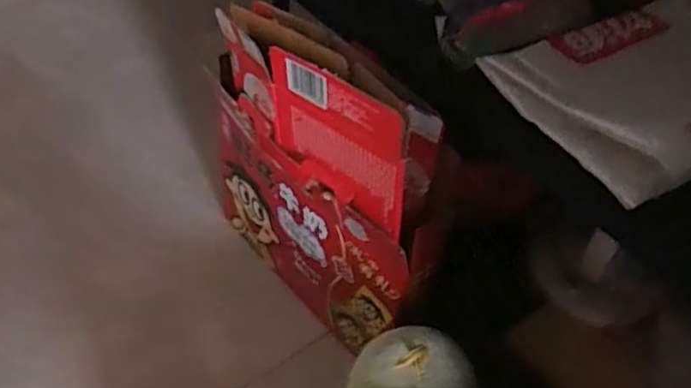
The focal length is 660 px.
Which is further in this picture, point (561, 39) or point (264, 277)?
point (264, 277)

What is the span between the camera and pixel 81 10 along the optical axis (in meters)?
1.551

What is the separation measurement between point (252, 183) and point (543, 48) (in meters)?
0.468

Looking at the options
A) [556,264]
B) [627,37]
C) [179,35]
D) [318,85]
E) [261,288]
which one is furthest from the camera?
[179,35]

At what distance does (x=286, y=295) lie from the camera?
103.9 centimetres

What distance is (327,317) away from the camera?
1.013 meters

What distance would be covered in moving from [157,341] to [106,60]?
2.480 ft

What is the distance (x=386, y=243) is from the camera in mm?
772

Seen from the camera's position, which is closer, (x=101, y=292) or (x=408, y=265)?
(x=408, y=265)

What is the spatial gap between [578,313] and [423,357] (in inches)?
13.29

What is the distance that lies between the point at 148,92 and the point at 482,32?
0.863 meters

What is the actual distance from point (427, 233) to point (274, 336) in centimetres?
35.6

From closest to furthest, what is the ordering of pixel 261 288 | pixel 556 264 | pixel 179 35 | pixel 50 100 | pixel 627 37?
pixel 627 37 → pixel 556 264 → pixel 261 288 → pixel 50 100 → pixel 179 35

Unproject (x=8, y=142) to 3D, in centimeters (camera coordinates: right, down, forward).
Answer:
(-70.5, -10.7, 134.0)

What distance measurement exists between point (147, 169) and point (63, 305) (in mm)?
324

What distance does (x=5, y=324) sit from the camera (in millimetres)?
1006

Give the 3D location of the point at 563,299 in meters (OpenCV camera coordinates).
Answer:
(0.306, 0.148, 0.939)

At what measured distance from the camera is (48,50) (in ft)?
4.880

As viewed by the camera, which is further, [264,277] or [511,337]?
[264,277]

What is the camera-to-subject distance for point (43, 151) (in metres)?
1.342

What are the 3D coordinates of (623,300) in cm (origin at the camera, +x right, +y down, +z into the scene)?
(36.9, 14.1, 89.2)

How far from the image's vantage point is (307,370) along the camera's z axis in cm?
98.1

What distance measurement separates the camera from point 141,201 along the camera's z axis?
1.202 m
